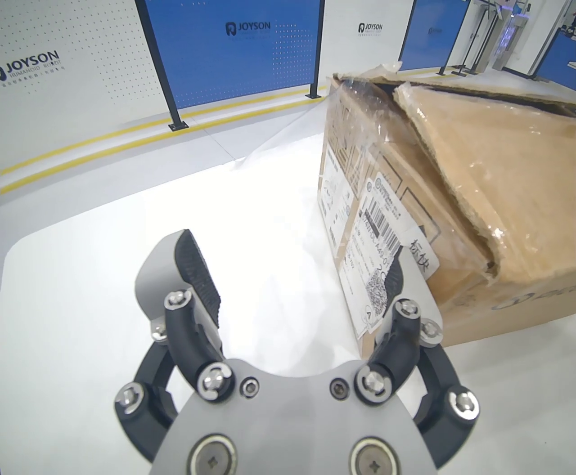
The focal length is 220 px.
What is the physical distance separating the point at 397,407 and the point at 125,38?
211.9 cm

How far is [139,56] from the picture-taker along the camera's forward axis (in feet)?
4.493

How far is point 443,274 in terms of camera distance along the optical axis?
0.289 feet

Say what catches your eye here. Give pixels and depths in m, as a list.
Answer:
- white shipping label (375, 253): 0.150 m

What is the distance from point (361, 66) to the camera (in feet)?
8.028

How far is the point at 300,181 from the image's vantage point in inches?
14.39

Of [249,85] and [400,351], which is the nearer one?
[400,351]

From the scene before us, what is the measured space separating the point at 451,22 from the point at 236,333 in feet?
14.796

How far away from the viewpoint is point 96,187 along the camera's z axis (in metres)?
1.298

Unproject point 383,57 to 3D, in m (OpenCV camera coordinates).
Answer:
(1.093, -2.195, 2.503)

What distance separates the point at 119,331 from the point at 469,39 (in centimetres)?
528.5

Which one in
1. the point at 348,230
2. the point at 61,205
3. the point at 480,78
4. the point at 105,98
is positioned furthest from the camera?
the point at 480,78

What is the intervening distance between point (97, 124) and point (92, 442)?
210.6 cm

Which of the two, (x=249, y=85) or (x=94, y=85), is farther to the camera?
(x=249, y=85)

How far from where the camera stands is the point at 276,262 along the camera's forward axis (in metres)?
0.263

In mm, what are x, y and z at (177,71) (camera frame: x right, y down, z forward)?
(-875, -1261, 1555)

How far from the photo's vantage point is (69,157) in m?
1.442

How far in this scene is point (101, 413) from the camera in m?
0.166
